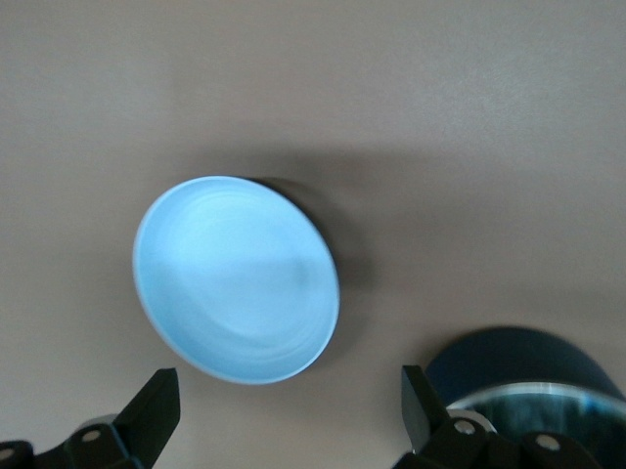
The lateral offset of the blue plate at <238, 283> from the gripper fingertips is 6.2 centimetres to the left.
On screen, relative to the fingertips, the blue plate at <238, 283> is higher.
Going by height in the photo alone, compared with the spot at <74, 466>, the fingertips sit higher.
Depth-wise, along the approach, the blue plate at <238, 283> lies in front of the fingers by 20.2 centimetres.
